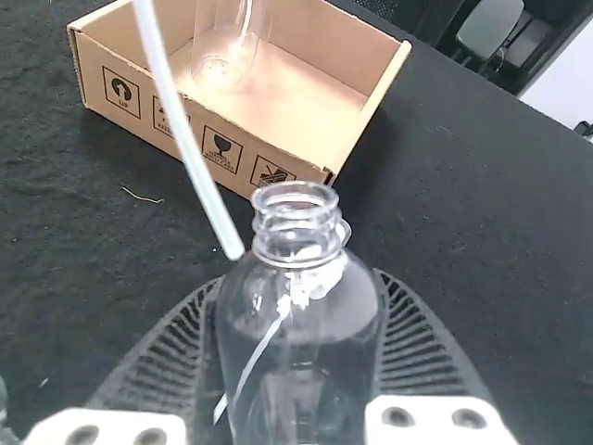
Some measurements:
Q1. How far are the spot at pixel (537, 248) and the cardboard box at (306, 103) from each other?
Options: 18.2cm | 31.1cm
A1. 18.2cm

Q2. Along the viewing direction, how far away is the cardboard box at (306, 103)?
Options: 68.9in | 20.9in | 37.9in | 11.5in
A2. 11.5in

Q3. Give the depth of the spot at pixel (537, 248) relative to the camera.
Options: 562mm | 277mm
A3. 277mm

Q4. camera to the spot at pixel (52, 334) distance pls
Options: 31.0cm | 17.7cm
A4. 17.7cm

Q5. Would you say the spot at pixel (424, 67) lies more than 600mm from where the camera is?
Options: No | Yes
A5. No

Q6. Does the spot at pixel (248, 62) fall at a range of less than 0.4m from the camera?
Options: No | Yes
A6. Yes

